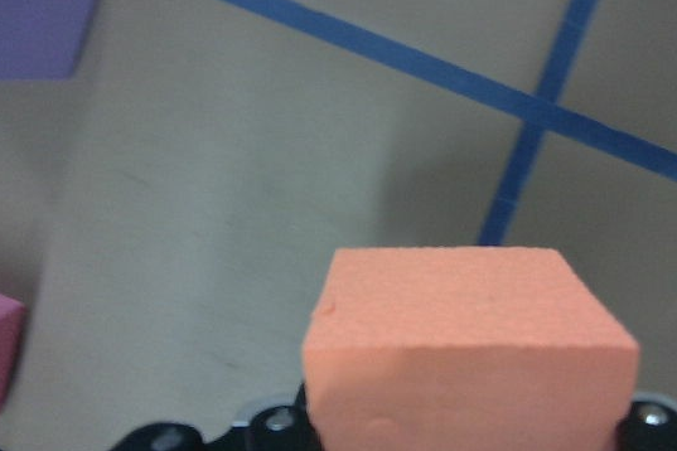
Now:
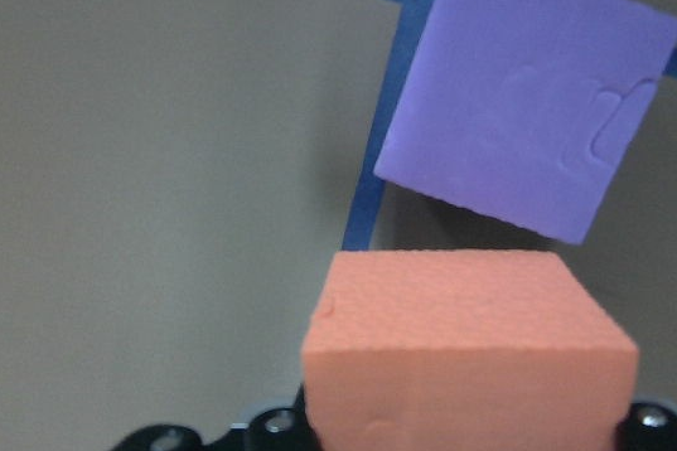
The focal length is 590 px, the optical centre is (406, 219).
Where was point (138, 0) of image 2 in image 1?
out of view
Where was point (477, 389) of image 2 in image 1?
moved
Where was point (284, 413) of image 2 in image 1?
on the gripper
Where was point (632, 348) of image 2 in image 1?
moved
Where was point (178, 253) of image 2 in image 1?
out of view
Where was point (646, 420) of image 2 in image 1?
on the gripper
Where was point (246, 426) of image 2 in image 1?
on the gripper
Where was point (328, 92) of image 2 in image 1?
out of view
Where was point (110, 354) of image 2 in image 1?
out of view
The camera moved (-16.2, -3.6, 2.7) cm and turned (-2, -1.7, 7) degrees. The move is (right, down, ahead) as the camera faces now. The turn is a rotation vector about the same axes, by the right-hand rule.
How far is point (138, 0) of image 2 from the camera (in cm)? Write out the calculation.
Match in image 1: out of view, so can't triangulate
Depth by eye ≈ 20.4 cm
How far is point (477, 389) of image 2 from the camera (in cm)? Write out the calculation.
Match in image 1: it moved, so can't triangulate
Depth by eye ≈ 10.4 cm
